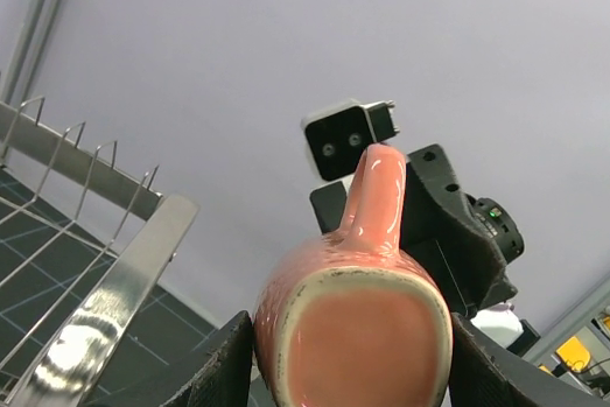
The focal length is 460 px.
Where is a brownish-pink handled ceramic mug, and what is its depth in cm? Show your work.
Position in the image: (355, 331)
Opposite edges: (256, 330), (431, 280)
Size in the image = sqrt((431 - 256)^2 + (330 - 280)^2) = 182 px
True size ≈ 4.8 cm
Depth = focal length * true size / size in the image = 460 * 4.8 / 182 = 12.1 cm
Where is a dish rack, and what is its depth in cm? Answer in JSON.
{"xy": [41, 376], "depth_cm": 16.5}
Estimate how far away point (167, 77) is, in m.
0.766
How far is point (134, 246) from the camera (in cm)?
22.7
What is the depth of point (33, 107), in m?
0.823
